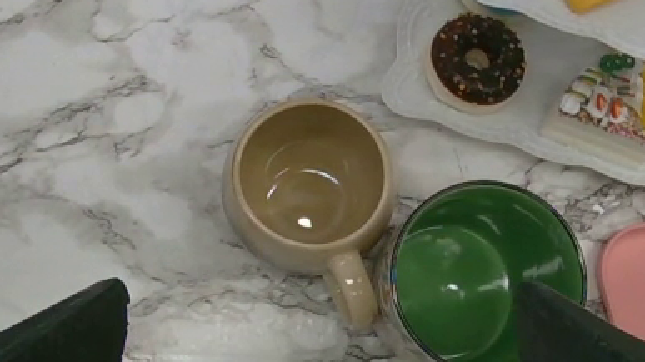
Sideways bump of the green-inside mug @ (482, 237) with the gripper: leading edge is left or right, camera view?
Right.

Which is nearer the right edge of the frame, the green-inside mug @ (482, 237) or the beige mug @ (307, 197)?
The green-inside mug.

